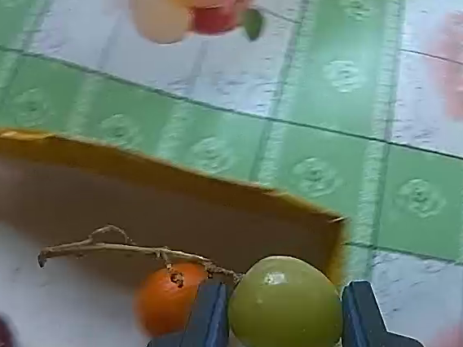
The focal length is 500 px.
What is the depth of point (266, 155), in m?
0.247
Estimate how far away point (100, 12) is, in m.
0.257
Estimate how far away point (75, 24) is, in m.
0.253
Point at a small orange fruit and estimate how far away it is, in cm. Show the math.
Pixel: (164, 299)
Edge pixels: (148, 334), (182, 262)
Size in pixels = √((182 - 148)² + (334 - 262)²) = 80 px
Actual size ≈ 3.0 cm
Depth = focal length · actual size / size in pixels = 500 · 3.0 / 80 = 18.8 cm
